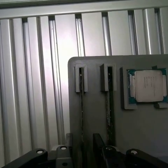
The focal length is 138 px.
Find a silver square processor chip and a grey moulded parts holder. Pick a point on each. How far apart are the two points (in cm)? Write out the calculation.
Silver square processor chip: pixel (147, 86), depth ≈ 18.0 cm
Grey moulded parts holder: pixel (135, 133), depth ≈ 19.2 cm
Gap across the image ≈ 6.6 cm
Depth gap = 19.2 - 18.0 = 1.2 cm
Straight-line distance = √(gap across the image² + depth gap²) = √(6.6² + 1.2²) = 6.7 cm
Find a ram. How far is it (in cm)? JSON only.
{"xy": [82, 105], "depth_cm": 18.7}
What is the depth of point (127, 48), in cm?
20.2
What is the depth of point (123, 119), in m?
0.192
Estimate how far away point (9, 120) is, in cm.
19.8
